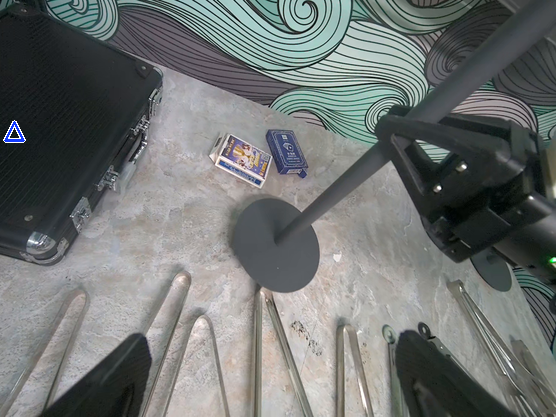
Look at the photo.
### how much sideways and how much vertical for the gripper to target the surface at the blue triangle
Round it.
left: 0.29 meters, up: 0.02 meters

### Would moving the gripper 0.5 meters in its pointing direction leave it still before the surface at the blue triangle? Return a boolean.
false

